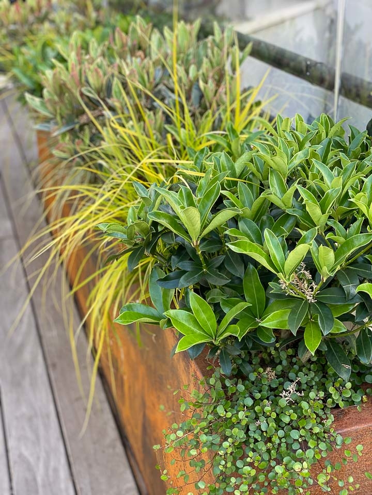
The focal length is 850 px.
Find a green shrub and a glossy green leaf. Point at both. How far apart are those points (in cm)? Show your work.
Green shrub: pixel (137, 78), depth ≈ 176.6 cm
Glossy green leaf: pixel (254, 291), depth ≈ 127.0 cm
Gap across the image ≈ 46.6 cm
Depth gap = 176.6 - 127.0 = 49.6 cm
Total distance = √(gap across the image² + depth gap²) = √(46.6² + 49.6²) = 68.1 cm
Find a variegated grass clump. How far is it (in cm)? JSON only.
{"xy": [136, 140], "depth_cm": 178.5}
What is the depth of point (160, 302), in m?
1.32
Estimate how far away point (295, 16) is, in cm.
192.0
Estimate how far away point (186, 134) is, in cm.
164.6
